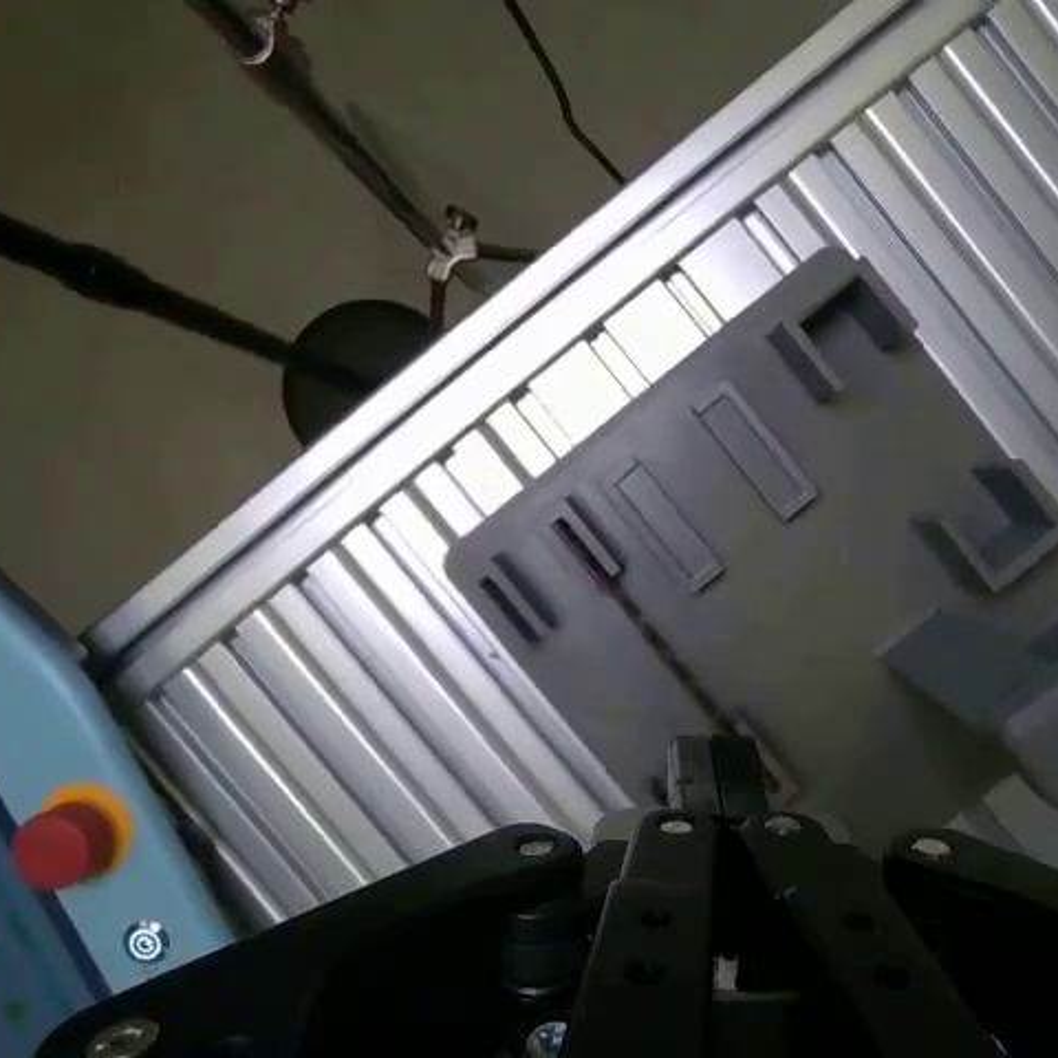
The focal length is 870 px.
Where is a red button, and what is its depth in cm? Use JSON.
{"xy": [65, 847], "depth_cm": 30.8}
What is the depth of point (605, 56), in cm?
110.3
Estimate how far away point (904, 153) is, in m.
0.349
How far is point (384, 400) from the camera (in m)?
0.355
